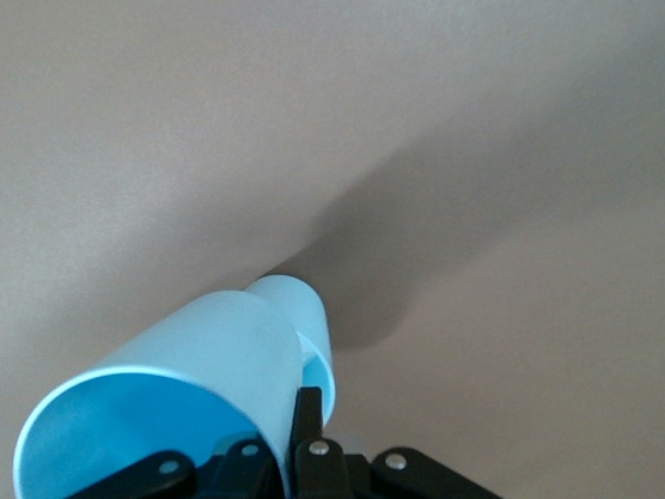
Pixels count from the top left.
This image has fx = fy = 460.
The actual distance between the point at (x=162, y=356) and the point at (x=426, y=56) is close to 0.198 m.
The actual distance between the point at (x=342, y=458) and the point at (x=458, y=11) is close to 0.218 m.
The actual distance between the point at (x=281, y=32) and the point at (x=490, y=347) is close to 0.220 m.
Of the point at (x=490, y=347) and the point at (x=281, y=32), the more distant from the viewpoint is the point at (x=490, y=347).
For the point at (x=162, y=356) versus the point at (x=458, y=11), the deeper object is the point at (x=458, y=11).
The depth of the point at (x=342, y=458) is 0.114 m.
